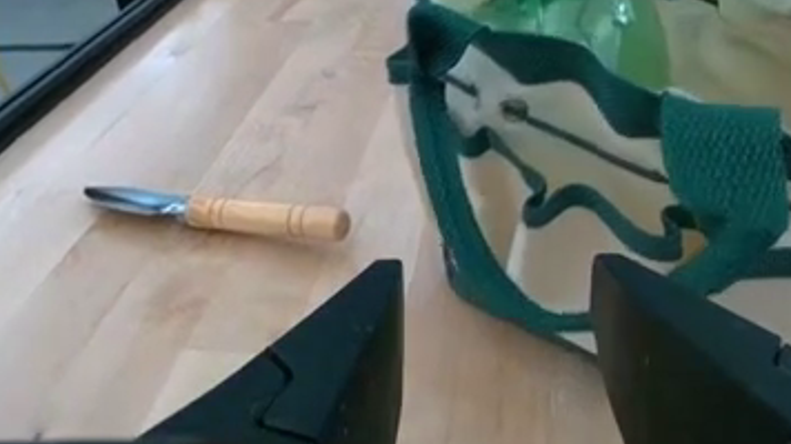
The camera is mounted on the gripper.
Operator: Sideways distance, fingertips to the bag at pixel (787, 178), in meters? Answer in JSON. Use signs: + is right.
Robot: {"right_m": 0.069}
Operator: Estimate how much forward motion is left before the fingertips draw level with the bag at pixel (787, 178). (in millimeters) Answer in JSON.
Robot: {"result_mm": 50}
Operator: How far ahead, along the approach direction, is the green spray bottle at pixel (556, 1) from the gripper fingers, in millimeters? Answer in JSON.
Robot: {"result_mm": 171}
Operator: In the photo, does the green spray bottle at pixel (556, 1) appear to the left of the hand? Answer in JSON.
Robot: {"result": false}
